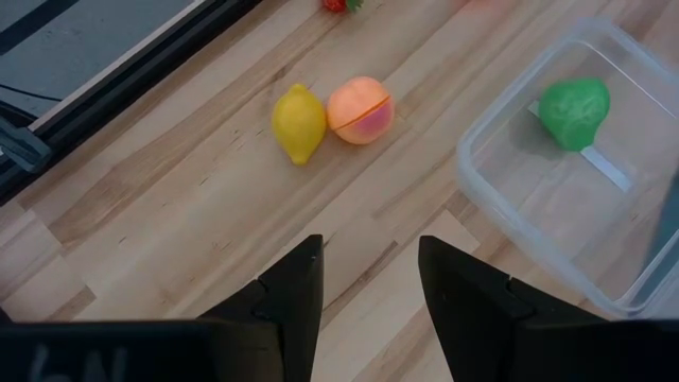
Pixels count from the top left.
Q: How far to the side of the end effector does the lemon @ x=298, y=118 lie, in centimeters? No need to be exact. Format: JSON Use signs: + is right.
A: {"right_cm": -4}
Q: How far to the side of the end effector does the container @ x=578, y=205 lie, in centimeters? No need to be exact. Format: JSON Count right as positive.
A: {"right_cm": 20}
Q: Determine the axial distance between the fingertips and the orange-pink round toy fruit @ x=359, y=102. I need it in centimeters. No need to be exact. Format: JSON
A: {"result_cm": 17}
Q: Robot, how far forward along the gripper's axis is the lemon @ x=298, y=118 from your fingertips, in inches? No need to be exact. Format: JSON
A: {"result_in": 7}
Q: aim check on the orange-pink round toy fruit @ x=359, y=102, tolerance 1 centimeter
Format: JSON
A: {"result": false}
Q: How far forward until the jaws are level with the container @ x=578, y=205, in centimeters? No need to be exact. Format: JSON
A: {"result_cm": 18}
